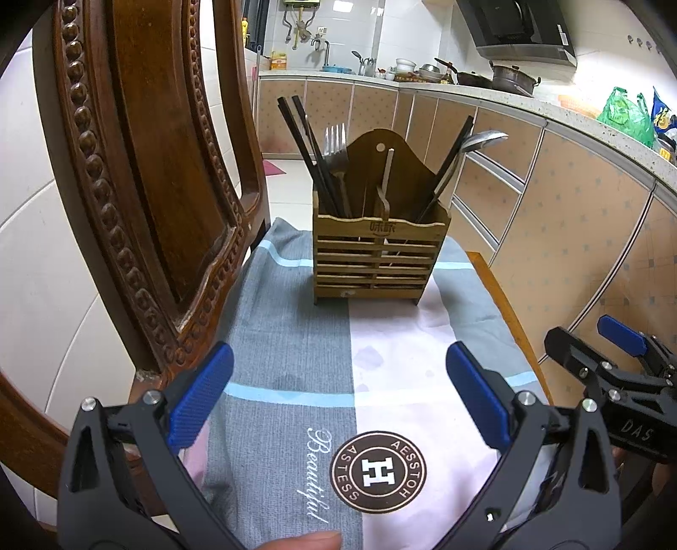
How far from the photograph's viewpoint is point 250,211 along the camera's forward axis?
31.2cm

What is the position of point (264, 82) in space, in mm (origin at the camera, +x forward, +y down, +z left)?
(1632, -1501, 598)

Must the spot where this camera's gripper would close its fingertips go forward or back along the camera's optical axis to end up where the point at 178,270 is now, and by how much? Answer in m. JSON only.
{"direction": "forward", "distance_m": 0.036}

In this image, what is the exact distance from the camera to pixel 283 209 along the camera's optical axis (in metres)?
1.40

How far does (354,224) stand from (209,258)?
141mm

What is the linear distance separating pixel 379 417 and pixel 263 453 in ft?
0.37

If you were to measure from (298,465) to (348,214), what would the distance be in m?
0.26

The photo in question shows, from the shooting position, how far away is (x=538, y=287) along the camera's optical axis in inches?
23.21

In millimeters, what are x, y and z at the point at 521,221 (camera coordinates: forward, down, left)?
(664, -149, -574)

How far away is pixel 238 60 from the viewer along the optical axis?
226mm

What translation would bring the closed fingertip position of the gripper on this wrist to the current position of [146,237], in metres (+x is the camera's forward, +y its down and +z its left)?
(0.000, -0.055, 0.121)

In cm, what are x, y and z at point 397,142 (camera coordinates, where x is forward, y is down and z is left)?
(25.7, -13.9, -6.4)

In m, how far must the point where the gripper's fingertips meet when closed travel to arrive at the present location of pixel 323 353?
0.15

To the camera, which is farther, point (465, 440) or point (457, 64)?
point (457, 64)

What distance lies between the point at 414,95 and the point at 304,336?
71.29 inches

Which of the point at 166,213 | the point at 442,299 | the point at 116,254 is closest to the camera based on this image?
the point at 116,254

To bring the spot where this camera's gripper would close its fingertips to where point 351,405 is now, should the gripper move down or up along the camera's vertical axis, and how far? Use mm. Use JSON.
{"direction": "down", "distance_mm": 97}

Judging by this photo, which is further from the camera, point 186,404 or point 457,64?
point 457,64

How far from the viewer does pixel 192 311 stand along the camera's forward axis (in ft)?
0.58

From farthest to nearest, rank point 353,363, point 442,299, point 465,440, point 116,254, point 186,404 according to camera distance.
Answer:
1. point 442,299
2. point 353,363
3. point 465,440
4. point 116,254
5. point 186,404

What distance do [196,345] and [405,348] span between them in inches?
8.59

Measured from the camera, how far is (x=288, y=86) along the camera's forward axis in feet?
5.50

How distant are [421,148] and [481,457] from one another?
1.58m

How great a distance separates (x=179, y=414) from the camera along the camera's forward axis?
0.06 m

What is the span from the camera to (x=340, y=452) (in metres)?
0.19

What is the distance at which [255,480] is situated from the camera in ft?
0.52

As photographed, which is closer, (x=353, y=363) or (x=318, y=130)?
(x=353, y=363)
